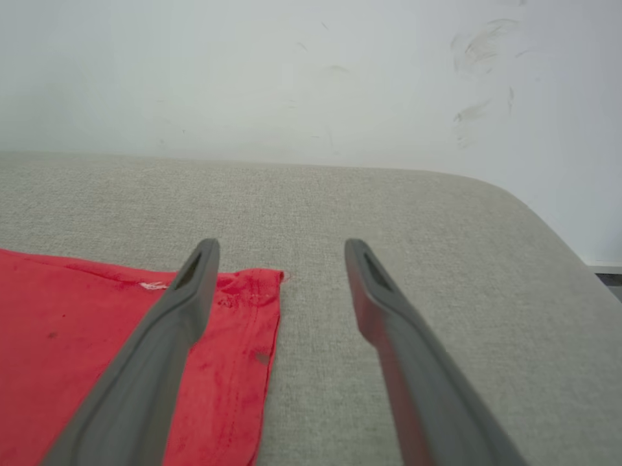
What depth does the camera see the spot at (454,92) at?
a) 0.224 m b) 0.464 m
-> b)
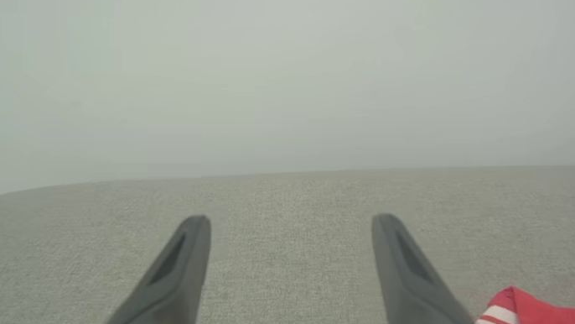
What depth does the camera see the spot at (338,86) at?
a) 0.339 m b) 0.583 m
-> b)
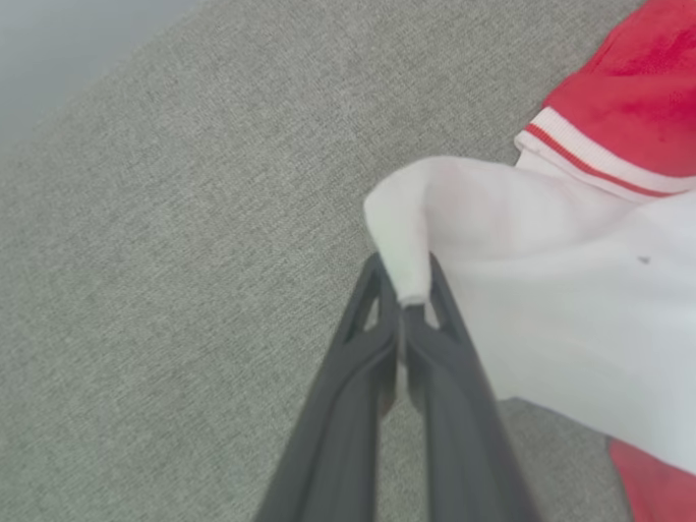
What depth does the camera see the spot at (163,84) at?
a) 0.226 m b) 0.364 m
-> a)
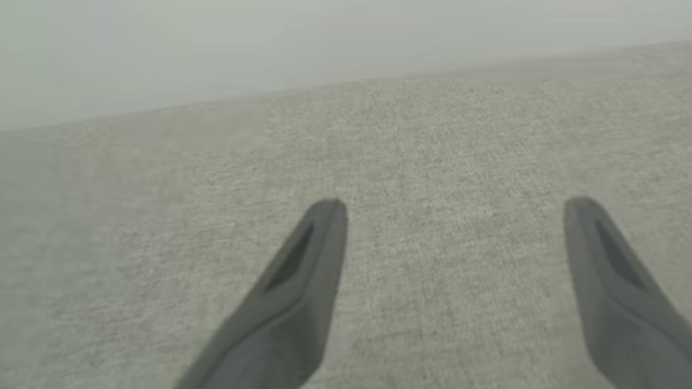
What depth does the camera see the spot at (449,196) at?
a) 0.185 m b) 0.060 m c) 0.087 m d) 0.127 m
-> a)
